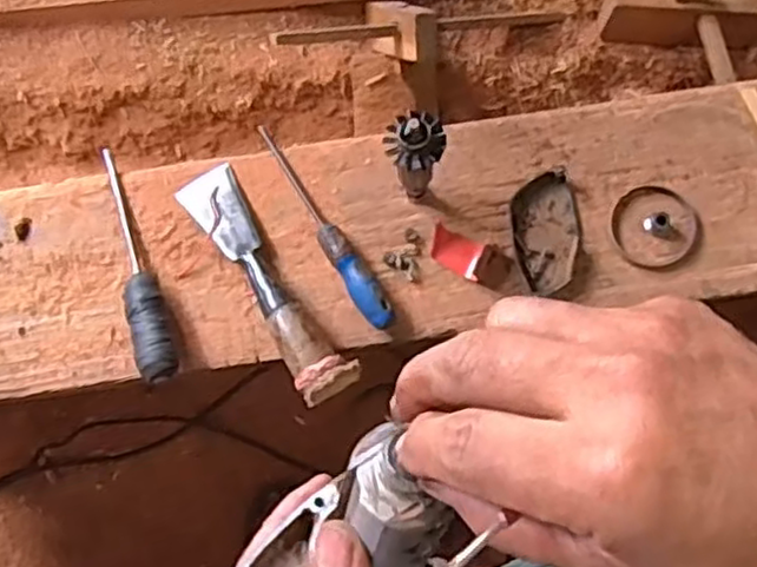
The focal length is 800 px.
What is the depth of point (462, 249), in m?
0.702
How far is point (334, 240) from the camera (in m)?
0.729
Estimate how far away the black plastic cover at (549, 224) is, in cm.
73.0
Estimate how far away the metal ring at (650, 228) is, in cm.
72.5
